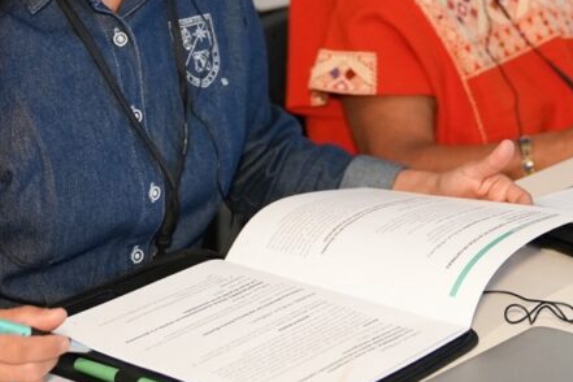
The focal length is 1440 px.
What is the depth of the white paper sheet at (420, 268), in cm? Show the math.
Opposite edges: (227, 259), (570, 221)
Physical size ≈ 33.5 cm
Size in the image = √((570 - 227)² + (259 - 221)²) = 345 px
Distance from the camera = focal length · physical size / size in the image = 1440 · 33.5 / 345 = 139.8 cm
